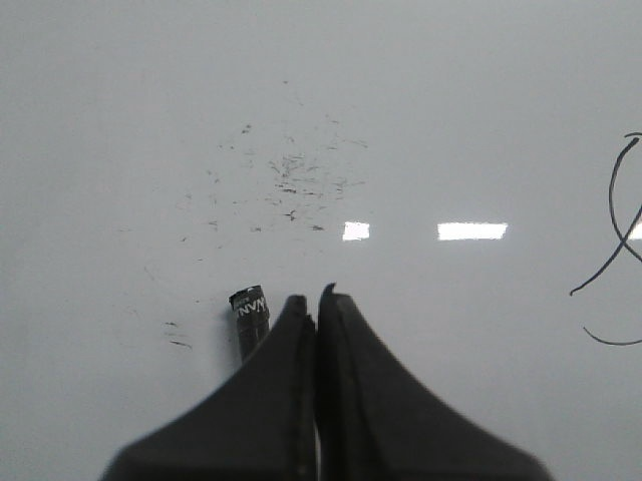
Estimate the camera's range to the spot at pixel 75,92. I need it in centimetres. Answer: Its depth is about 32.7 centimetres.
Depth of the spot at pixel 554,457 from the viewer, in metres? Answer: The depth is 0.316 metres.
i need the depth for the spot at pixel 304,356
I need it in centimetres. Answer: It's about 9.3 centimetres away.
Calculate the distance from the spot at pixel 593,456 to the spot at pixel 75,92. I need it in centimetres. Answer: Somewhere around 41.0 centimetres.
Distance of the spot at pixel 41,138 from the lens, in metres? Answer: It's 0.324 metres away.
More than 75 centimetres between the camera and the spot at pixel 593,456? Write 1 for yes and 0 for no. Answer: 0
